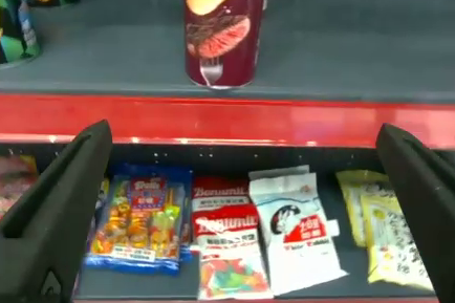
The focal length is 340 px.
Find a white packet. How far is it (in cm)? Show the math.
Position in the image: (303, 263)
Opposite edges: (281, 177), (310, 286)
Size in the image = sqrt((310 - 281)**2 + (286 - 177)**2) = 113 px
True size ~ 20.9 cm
Depth = focal length * true size / size in the image = 340 * 20.9 / 113 = 62.9 cm
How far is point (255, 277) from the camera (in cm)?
59.2
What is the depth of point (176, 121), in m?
0.289
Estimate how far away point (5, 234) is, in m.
0.078
